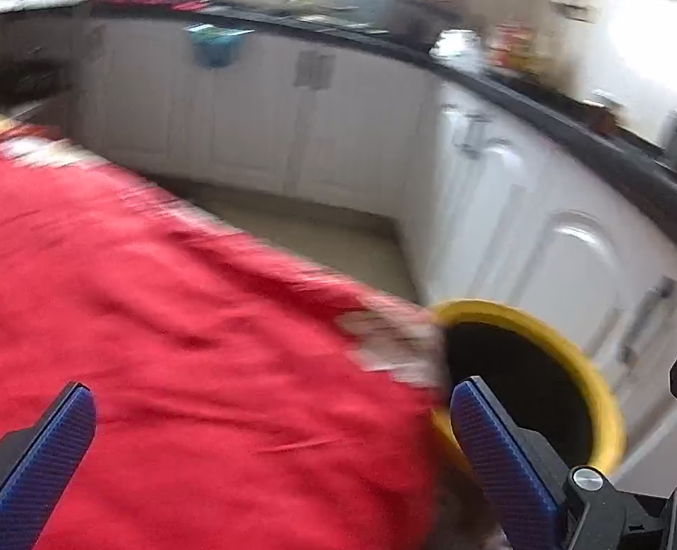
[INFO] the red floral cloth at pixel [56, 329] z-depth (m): 0.235
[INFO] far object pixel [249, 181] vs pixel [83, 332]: pixel [249, 181]
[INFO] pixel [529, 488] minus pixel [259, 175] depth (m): -1.501
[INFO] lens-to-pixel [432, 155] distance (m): 1.371
